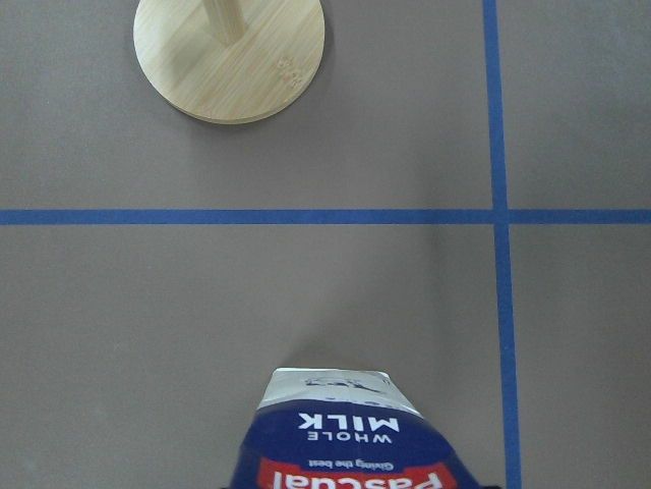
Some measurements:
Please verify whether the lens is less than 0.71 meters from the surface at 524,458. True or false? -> true
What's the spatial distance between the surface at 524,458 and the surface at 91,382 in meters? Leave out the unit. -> 0.284
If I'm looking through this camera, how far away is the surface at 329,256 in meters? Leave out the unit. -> 0.317
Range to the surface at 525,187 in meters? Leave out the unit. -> 0.328
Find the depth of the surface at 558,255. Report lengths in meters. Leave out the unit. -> 0.324
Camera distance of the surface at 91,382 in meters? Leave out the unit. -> 0.302
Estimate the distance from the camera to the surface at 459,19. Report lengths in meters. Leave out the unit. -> 0.339
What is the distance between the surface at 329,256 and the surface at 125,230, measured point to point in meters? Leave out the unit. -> 0.136
